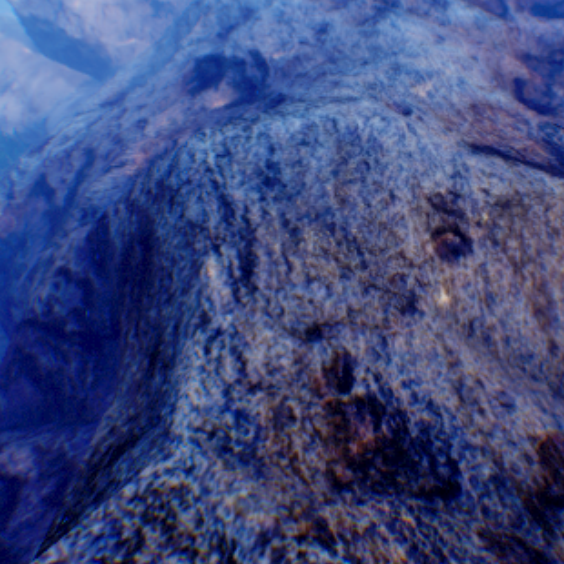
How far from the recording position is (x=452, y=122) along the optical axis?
12.0 feet

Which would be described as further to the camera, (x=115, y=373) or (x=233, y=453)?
(x=115, y=373)

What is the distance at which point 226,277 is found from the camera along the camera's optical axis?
8.91 ft

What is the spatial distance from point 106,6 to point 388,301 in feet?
33.3

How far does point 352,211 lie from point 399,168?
0.33 meters

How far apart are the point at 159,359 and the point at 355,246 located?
1.01 m

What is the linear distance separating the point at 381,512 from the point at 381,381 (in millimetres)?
519

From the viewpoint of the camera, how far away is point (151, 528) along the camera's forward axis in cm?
212

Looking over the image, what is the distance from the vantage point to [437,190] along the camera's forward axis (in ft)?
9.53

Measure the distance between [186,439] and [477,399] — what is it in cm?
115

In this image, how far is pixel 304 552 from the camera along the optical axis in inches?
75.3

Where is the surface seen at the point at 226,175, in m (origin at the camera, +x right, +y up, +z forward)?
(-0.28, 0.58, 3.14)

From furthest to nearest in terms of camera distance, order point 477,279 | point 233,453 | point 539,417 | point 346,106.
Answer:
point 346,106
point 477,279
point 539,417
point 233,453

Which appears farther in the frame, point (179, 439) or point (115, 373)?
point (115, 373)

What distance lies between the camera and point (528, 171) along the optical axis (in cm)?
323

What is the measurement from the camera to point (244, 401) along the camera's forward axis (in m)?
2.38

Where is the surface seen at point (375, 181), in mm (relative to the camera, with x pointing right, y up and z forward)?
(486, 525, 2930)

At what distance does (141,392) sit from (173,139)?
11.6 ft

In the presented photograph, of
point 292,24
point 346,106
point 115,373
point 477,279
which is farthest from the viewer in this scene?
point 292,24

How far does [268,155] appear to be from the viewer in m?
3.17

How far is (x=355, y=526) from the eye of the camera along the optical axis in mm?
2040

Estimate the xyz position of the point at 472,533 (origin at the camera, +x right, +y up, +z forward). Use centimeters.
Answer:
(66, -83, 209)

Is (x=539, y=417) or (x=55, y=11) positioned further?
(x=55, y=11)
